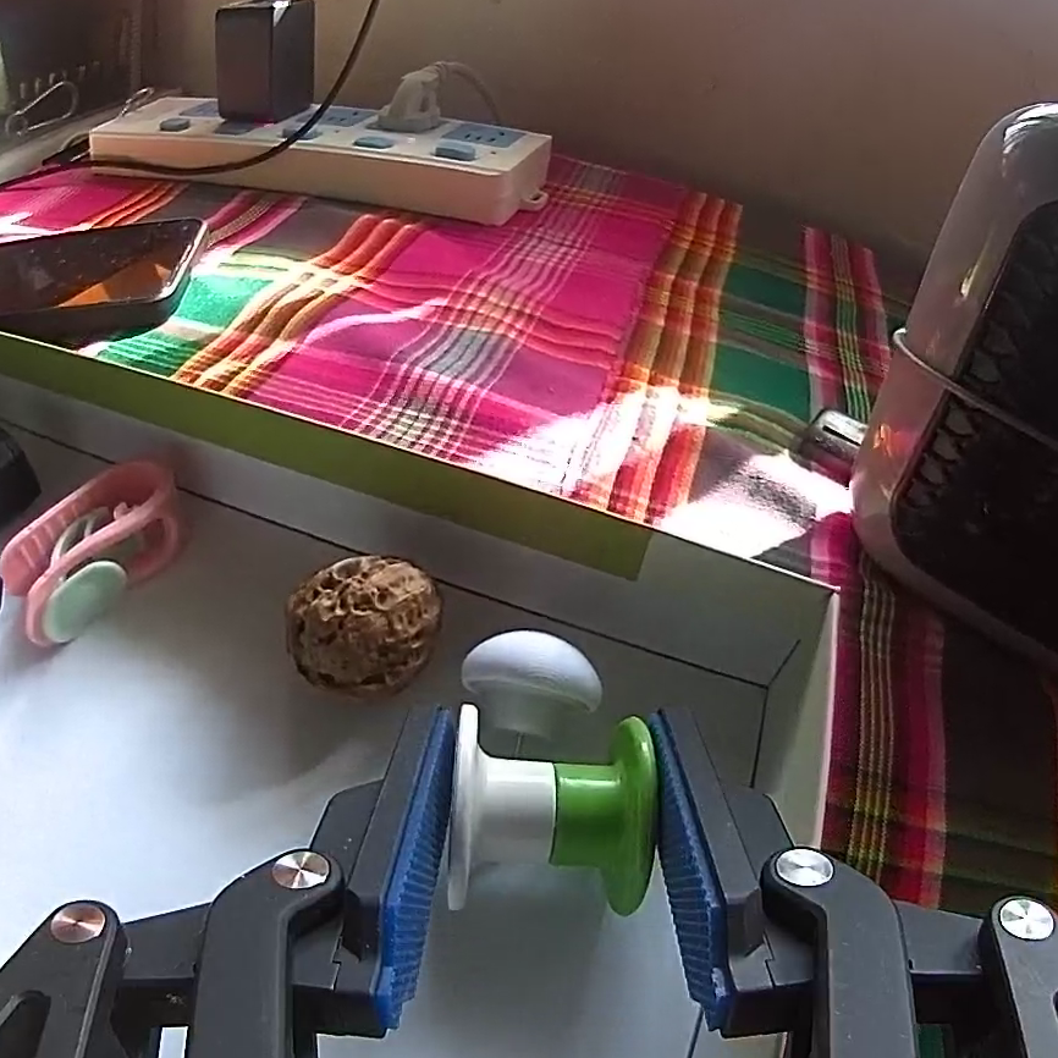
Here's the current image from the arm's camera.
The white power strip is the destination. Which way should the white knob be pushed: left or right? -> Left
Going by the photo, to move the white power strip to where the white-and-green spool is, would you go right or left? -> Right
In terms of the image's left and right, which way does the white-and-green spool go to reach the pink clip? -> Left
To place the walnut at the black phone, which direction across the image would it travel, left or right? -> Left
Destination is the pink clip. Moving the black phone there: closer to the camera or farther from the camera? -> Closer
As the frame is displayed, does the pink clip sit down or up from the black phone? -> Down
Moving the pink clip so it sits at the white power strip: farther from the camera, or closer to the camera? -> Farther
